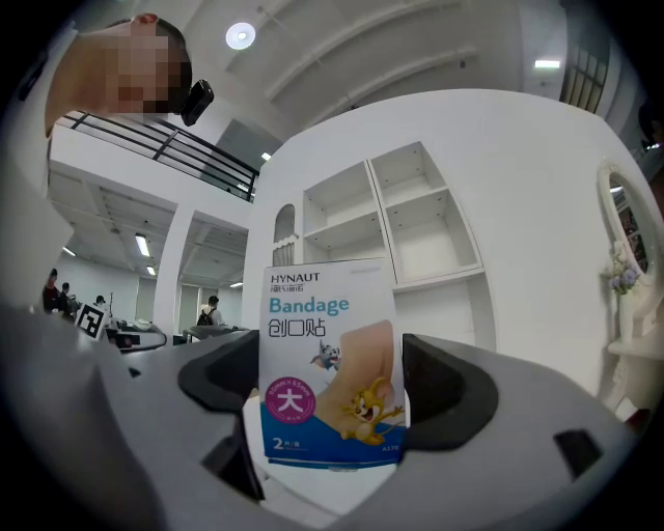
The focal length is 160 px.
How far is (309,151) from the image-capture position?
153.5 centimetres

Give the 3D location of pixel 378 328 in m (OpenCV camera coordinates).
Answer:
(0.024, 0.035, 0.075)

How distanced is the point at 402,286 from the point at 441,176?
0.460m

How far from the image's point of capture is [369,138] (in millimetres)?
1054

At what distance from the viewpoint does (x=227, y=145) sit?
9.843 feet

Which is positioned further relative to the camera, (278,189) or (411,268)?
(278,189)

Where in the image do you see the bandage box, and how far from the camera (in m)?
(329, 363), 0.069 m

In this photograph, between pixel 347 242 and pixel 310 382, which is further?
pixel 347 242

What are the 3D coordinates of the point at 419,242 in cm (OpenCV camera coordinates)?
(44.0, -8.8, 71.6)

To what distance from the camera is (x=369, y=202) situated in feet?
2.973

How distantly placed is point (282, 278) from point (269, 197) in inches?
81.60

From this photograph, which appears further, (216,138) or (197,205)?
(216,138)

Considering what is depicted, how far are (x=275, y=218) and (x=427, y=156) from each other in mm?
920

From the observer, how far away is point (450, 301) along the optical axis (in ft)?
1.940

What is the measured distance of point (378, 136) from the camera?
1009 millimetres

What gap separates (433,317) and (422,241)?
1.216ft

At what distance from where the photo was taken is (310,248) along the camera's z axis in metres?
0.820

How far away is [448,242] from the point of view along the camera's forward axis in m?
0.631
